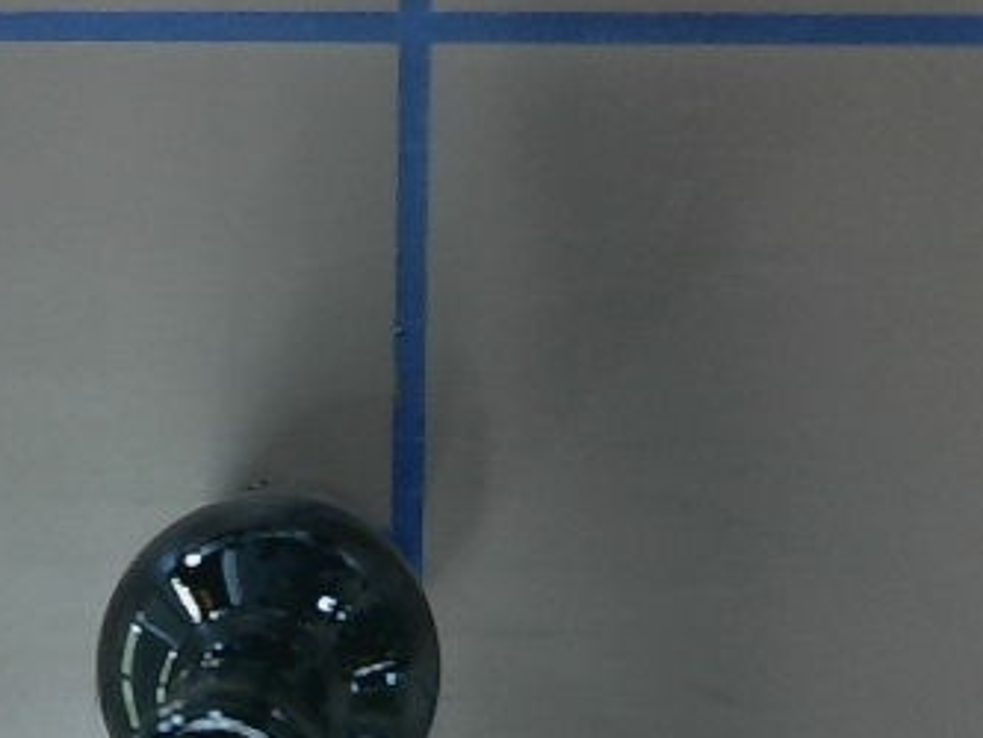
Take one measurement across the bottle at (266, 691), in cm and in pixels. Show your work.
True size ≈ 7.2 cm
Edges: (107, 724), (439, 656)
Apparent size = √((439 − 107)² + (724 − 656)²) = 339 px
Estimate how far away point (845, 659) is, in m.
0.430
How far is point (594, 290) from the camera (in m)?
0.428
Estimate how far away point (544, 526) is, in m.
0.431
